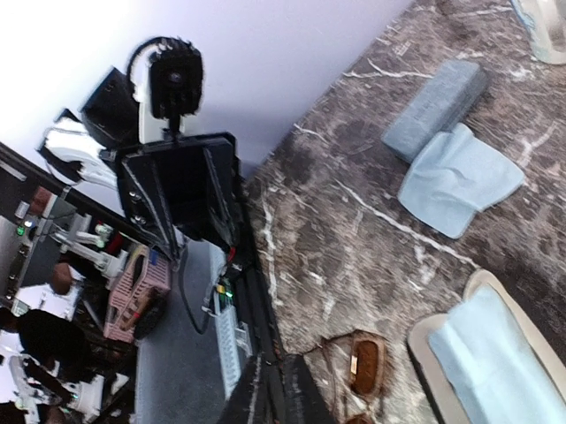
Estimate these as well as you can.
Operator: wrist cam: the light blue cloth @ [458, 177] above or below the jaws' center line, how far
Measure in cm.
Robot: Up by 0.2 cm
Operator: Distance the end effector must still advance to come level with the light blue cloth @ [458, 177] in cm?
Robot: 20.4 cm
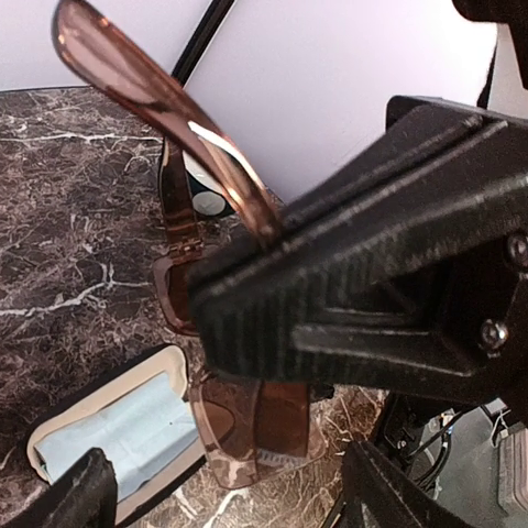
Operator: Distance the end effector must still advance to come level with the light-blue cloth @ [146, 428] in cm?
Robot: 14.4 cm
